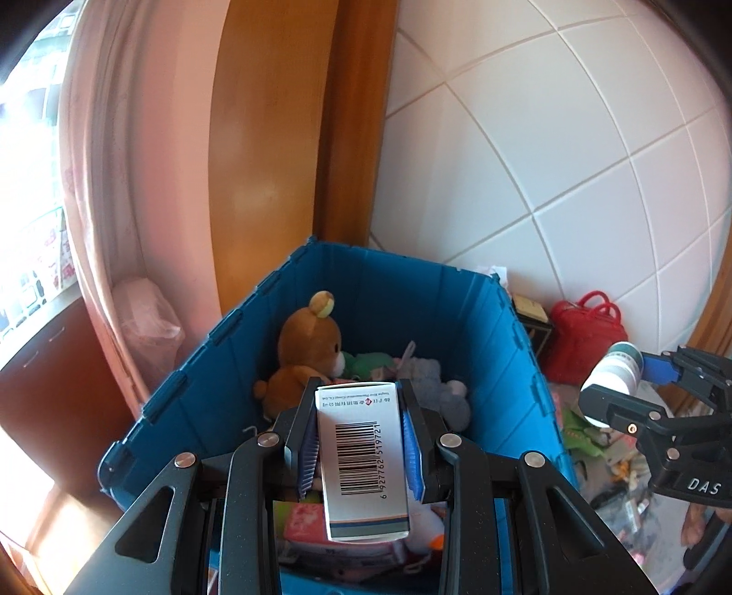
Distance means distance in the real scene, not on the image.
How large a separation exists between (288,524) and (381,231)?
69.8 centimetres

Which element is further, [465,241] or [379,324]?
[465,241]

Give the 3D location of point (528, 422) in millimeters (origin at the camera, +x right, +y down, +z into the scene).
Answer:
(198, 130, 271)

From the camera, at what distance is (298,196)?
584 millimetres

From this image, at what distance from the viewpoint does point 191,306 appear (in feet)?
3.475

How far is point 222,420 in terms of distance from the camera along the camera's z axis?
0.284m

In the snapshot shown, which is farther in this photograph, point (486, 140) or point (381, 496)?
point (486, 140)

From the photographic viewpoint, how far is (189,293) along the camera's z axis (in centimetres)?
102.4

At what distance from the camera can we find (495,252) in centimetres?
70.7

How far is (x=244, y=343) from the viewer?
13.11 inches

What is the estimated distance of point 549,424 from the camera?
22.9cm

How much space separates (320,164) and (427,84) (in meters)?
0.352

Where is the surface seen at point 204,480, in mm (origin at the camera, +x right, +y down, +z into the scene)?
(-45, 49, 61)

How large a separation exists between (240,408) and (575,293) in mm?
933

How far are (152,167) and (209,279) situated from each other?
53.8 cm

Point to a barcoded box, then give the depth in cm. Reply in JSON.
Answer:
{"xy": [361, 457], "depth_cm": 8.7}

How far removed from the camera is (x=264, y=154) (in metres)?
0.541

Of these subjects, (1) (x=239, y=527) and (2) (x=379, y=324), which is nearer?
(1) (x=239, y=527)
